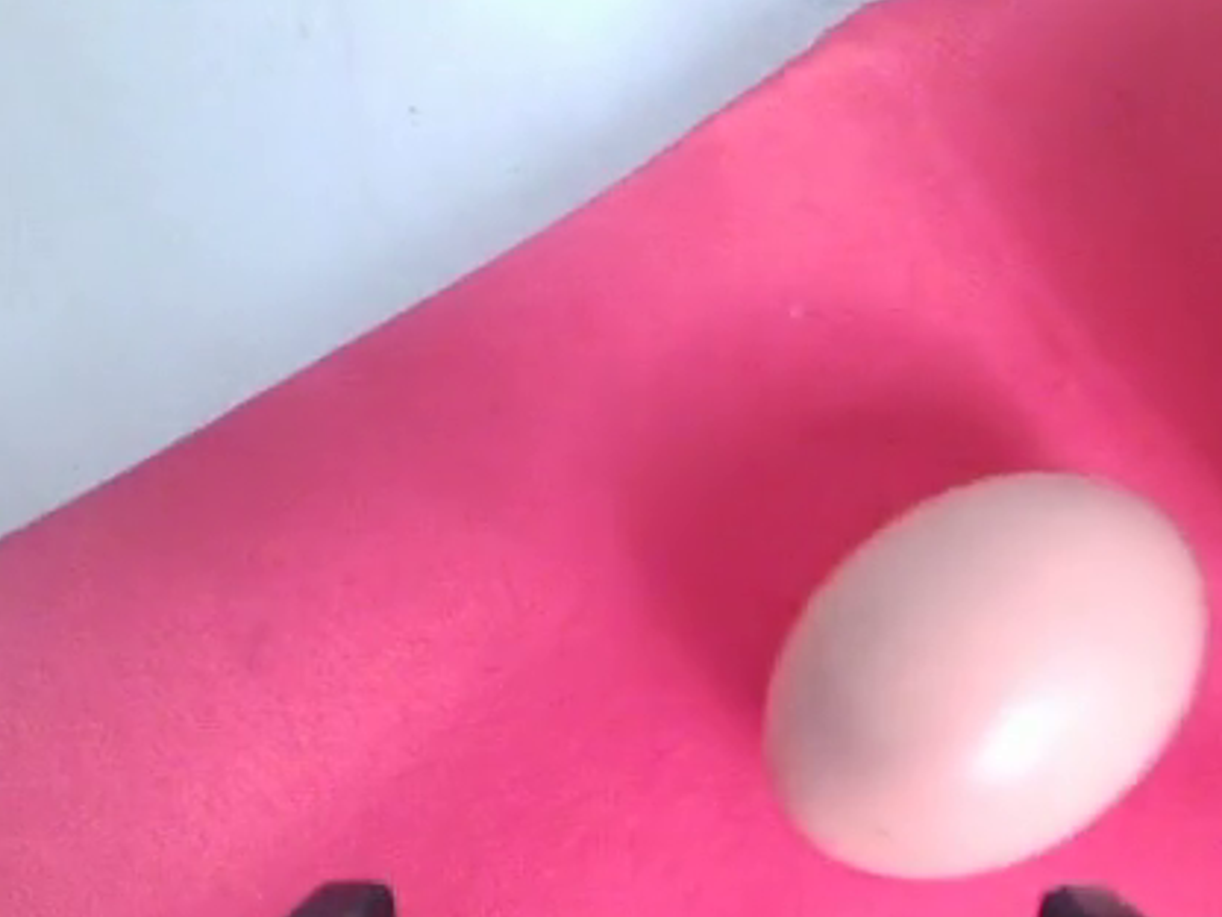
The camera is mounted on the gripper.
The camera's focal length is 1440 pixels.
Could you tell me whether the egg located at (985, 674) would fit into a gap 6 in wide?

yes

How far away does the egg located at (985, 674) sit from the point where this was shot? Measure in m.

0.17 m

